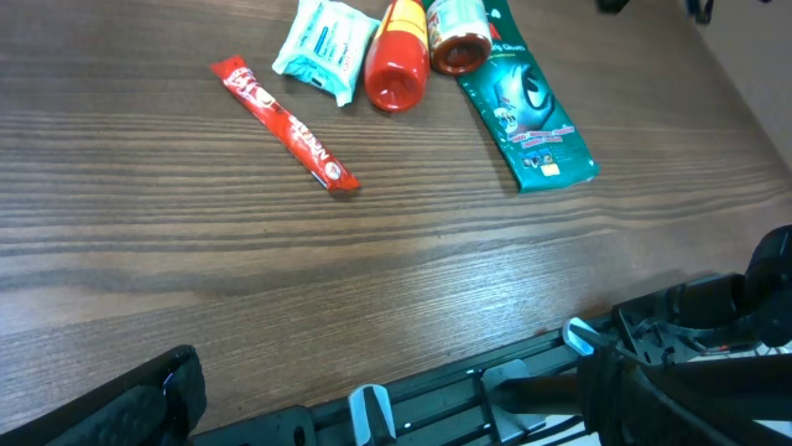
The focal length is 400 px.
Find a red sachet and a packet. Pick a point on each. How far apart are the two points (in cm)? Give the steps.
Red sachet: at (290, 130), depth ≈ 33.0 cm
Packet: at (323, 50), depth ≈ 35.5 cm
Offset across the image ≈ 8.1 cm
Depth offset = 35.5 − 33.0 = 2.5 cm
Straight-line distance = √(offset across the image² + depth offset²) = √(8.1² + 2.5²) = 8.5 cm
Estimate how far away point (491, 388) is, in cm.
30.0
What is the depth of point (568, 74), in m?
0.56
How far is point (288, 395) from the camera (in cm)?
26.8
